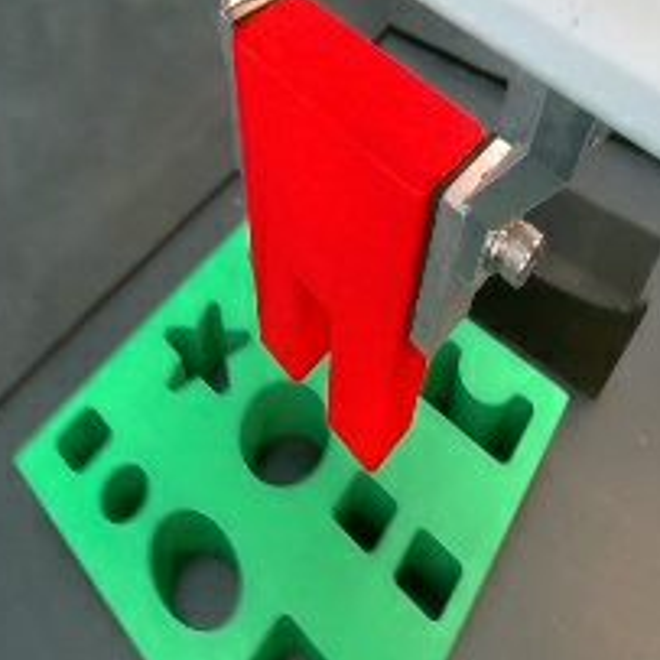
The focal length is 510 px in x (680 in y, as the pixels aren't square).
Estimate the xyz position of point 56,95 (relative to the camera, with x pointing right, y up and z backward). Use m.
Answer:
(-0.209, 0.135, -0.379)

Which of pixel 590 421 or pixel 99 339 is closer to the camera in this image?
pixel 590 421

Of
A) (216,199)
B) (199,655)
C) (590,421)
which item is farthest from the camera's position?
(216,199)

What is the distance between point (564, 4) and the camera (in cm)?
6.4

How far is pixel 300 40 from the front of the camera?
0.418 ft

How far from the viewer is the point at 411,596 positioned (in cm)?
29.3

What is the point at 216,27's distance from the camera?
17.99 inches

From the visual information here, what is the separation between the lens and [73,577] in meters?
0.301

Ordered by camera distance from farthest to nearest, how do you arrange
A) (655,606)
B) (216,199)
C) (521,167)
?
(216,199), (655,606), (521,167)

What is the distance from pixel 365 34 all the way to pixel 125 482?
0.445 meters

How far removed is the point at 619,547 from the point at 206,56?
0.425 metres

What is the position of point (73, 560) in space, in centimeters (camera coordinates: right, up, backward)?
(-15.8, -10.7, -30.5)

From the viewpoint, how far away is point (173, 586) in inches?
11.60

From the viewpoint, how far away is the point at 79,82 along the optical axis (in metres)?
0.388

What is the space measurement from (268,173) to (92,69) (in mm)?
327

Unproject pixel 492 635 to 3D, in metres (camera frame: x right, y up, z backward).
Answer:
(0.091, -0.129, -0.288)

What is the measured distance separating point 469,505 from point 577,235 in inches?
8.72

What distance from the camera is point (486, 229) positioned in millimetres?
102

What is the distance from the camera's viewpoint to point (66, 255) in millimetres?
380

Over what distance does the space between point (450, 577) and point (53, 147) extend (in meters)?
0.356

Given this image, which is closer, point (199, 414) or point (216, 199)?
point (199, 414)

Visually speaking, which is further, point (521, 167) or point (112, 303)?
point (112, 303)

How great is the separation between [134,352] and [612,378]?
0.330 metres
